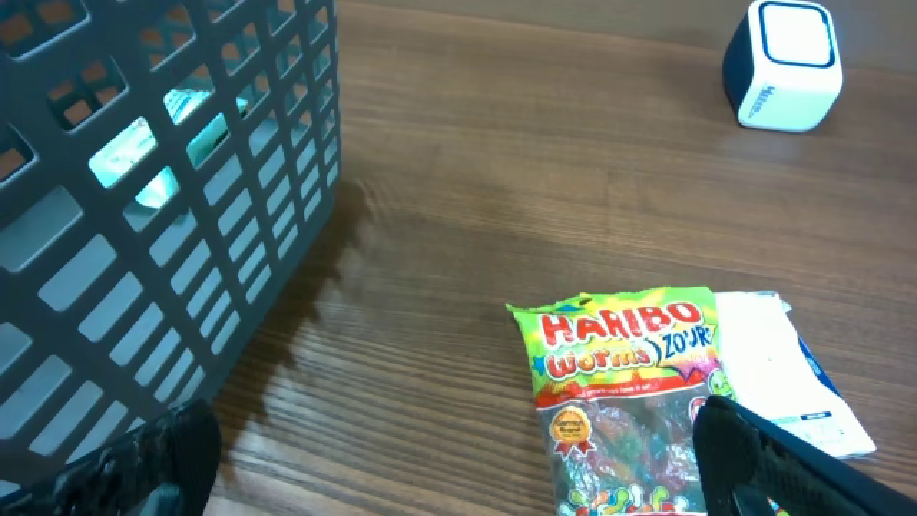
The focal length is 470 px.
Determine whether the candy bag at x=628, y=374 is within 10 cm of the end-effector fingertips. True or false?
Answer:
False
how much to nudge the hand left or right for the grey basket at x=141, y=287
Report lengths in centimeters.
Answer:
Left 12.7 cm
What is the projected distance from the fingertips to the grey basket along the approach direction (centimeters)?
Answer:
8.9 cm
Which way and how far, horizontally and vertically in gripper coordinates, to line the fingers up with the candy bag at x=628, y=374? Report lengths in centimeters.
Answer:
Right 10.3 cm and down 11.6 cm
